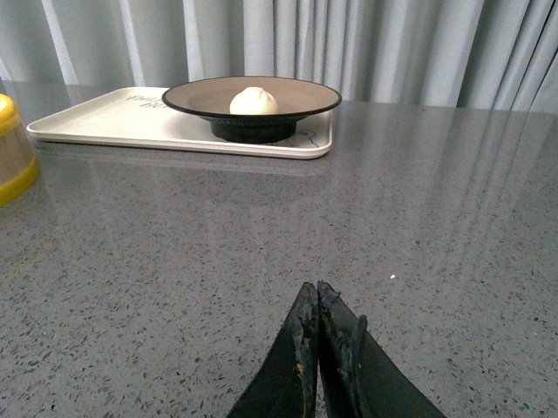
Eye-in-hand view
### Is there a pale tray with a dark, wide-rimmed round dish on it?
Yes, a dark round dish with a wide rim sits on a pale tray.

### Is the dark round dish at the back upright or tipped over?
Upright

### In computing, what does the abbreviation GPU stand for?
Graphics processing unit

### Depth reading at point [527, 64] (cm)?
I'd estimate 57.7 cm.

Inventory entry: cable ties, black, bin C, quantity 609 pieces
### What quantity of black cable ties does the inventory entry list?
The entry lists 609 pieces.

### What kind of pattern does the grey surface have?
The grey surface is covered in fine speckles.

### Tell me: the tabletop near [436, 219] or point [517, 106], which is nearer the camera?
The tabletop near [436, 219] is nearer the lens.

